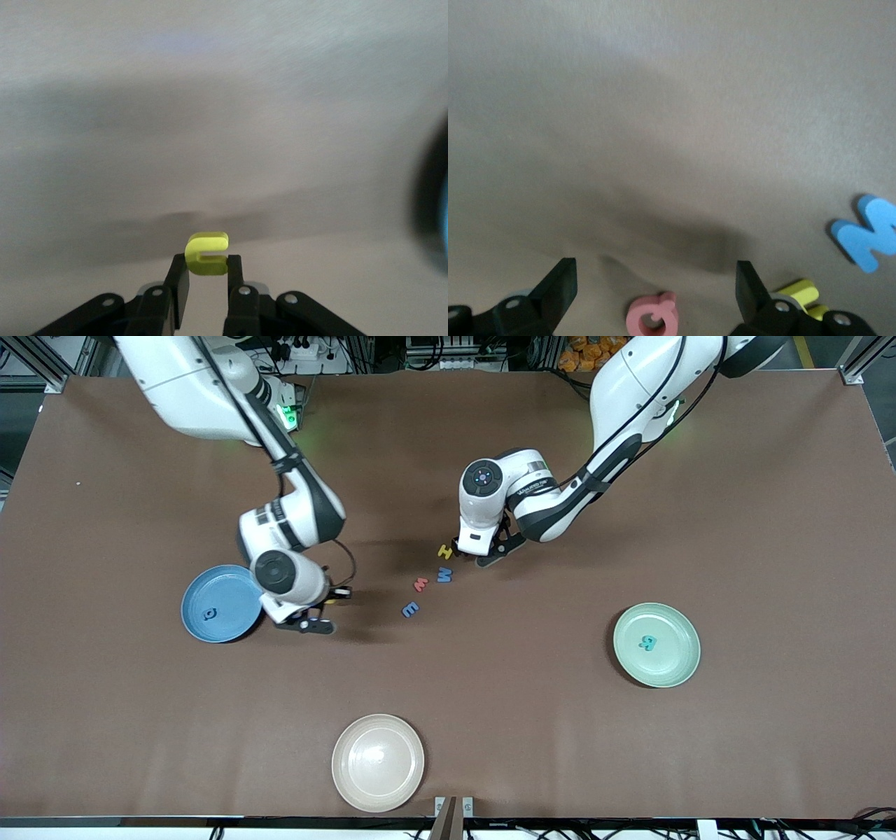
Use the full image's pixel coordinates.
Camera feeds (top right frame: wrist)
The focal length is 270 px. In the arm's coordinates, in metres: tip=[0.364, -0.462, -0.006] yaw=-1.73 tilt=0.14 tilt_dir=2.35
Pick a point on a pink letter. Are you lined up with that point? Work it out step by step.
Pink letter: pixel (651, 317)
Going straight down, the gripper lands at: (657, 271)
Error right in the image ≈ -0.003 m
Error up in the image ≈ -0.026 m
Image right, in the arm's axes = (cos(yaw), sin(yaw)) = (cos(-1.73), sin(-1.73)) = (-0.159, -0.987)
Image up, in the arm's axes = (-sin(yaw), cos(yaw)) = (0.987, -0.159)
Move = error right × image right + error up × image up = -0.003 × (-0.159, -0.987) + (-0.026) × (0.987, -0.159) = (-0.025, 0.007) m
New position = tip + move = (0.364, -0.462) + (-0.025, 0.007) = (0.339, -0.455) m
Distance to move = √((-0.025)² + 0.007²) = 0.026 m
Lined up (within 0.02 m)? 0.026 ≥ 0.02, so no
